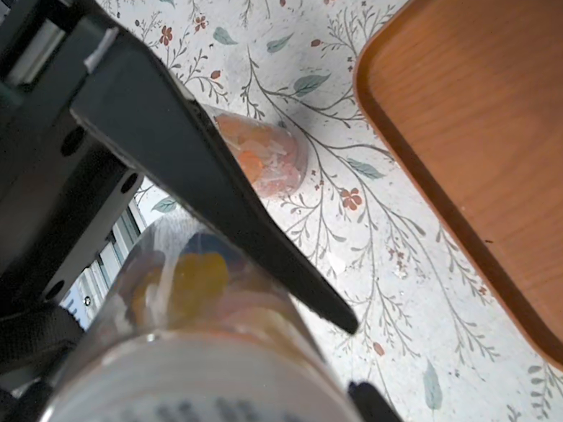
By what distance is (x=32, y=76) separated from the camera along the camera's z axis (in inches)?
4.04

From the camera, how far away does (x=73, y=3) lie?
0.334ft

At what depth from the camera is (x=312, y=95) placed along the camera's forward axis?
373 mm

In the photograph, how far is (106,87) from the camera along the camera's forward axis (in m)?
0.098

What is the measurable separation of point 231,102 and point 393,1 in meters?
0.153

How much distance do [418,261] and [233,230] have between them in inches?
9.70

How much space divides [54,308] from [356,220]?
0.792 feet

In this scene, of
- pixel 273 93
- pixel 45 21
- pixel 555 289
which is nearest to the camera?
pixel 45 21

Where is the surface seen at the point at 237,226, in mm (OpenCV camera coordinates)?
(-10, 3, 104)

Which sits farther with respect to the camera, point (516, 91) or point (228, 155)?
point (516, 91)

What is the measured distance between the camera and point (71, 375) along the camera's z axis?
2.72 inches

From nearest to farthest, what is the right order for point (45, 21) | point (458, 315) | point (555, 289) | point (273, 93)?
point (45, 21), point (555, 289), point (458, 315), point (273, 93)

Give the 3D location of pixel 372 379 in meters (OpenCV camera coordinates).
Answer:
(0.055, 0.099, 0.347)

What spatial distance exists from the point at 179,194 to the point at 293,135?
0.286 metres

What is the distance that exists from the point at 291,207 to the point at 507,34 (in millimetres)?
178

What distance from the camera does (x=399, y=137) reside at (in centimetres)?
33.3

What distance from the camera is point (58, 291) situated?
145mm

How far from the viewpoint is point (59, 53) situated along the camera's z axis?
0.100m

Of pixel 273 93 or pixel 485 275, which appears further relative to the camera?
pixel 273 93

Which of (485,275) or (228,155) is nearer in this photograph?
(228,155)

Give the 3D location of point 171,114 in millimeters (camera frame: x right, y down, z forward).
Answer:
(-24, -19, 99)

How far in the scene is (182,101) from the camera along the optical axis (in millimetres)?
101
